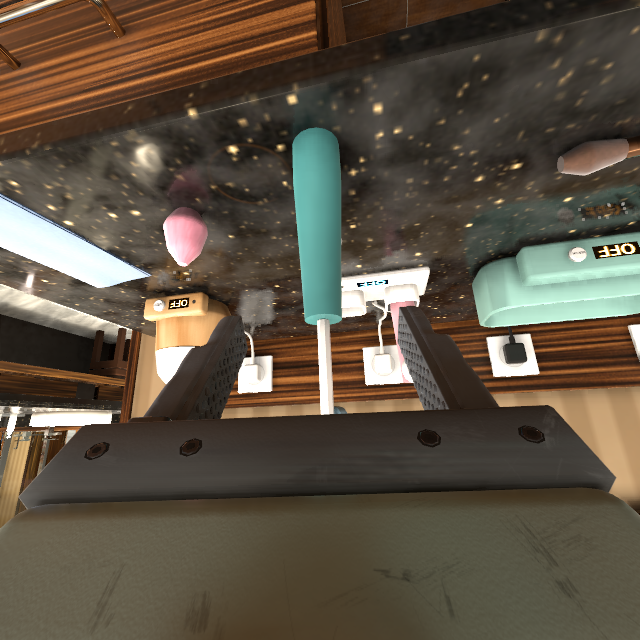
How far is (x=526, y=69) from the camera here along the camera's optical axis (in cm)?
20.2

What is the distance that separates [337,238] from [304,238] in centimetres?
2.2

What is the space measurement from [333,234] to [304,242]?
2.0 centimetres

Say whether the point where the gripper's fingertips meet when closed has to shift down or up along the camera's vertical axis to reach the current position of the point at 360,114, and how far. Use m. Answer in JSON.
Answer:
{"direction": "up", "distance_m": 0.147}

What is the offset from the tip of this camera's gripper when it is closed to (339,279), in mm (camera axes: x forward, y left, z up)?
(48, -12, 31)

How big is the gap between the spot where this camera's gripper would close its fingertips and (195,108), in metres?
0.179

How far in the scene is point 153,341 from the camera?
0.894m

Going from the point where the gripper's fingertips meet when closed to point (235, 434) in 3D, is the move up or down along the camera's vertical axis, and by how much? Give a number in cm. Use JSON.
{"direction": "down", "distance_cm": 2.1}

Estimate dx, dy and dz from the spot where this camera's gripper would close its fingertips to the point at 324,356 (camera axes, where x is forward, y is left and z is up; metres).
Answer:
(0.036, -0.002, -0.018)

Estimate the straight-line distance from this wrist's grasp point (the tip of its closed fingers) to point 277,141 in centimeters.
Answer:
16.4

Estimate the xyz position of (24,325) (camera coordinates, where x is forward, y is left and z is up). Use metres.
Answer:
(2.850, 2.576, -0.048)

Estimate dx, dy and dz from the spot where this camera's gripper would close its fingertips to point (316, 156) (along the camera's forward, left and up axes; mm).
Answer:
(64, 3, 118)

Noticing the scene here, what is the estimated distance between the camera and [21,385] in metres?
2.293

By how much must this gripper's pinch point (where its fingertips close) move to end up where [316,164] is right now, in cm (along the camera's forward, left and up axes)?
(6.2, 0.3, 11.2)

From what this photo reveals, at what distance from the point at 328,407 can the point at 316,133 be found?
190mm

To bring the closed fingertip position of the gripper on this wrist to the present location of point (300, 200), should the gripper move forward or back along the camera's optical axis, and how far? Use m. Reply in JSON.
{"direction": "forward", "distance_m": 0.062}

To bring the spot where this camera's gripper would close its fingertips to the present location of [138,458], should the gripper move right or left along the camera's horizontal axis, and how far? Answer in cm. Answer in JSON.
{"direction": "left", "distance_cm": 3.8}

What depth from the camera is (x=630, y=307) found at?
0.461 m

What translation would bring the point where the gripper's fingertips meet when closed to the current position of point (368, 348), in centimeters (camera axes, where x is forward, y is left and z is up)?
(56.8, -10.8, -6.0)

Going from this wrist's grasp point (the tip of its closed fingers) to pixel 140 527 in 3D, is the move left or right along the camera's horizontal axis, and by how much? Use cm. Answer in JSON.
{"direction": "left", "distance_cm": 3.0}
